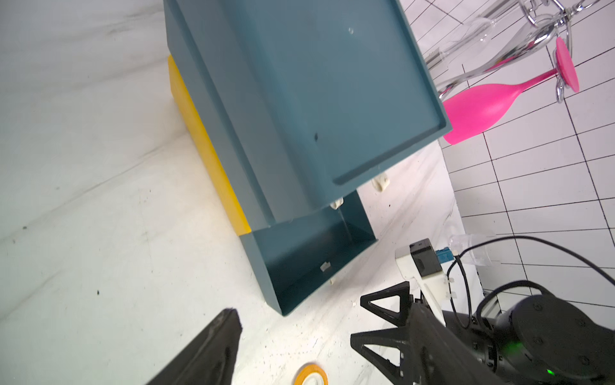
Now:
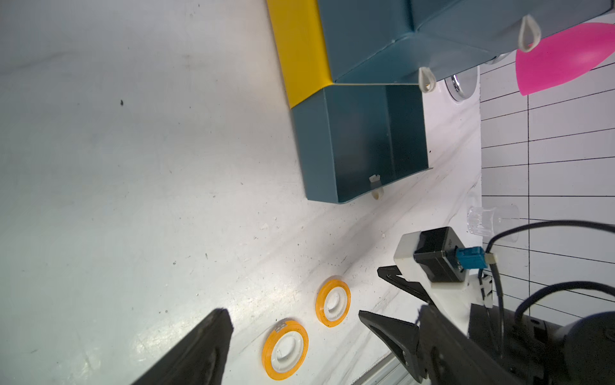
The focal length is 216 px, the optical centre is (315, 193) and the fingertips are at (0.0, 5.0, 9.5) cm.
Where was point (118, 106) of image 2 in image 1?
[95, 296]
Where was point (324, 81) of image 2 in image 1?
[248, 228]
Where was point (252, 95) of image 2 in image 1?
[203, 238]
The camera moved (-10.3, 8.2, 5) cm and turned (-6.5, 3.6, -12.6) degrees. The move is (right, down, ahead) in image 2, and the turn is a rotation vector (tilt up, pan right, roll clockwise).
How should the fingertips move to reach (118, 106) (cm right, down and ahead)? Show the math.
Match in image 1: (95, 296)
Lens distortion: small, but non-square pixels can throw off triangulation
Depth by eye ≈ 16.0 cm
Right of the camera ≈ -14.7 cm
Down from the camera ≈ -6.0 cm
Offset = (right, down, depth) − fingertips = (-14.7, -6.0, 16.0) − (0.0, 5.0, 9.5) = (-14.7, -11.0, 6.5) cm
Between the fingers? no
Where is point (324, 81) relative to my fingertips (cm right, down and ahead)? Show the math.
Match in image 1: (248, 228)
Lens distortion: small, but non-square pixels can throw off triangulation
Depth by eye ≈ 18.8 cm
Right of the camera ≈ 0.7 cm
Down from the camera ≈ -9.1 cm
Offset = (right, down, depth) − fingertips = (0.7, -9.1, 18.8) − (0.0, 5.0, 9.5) = (0.7, -14.1, 9.3) cm
Between the fingers? no
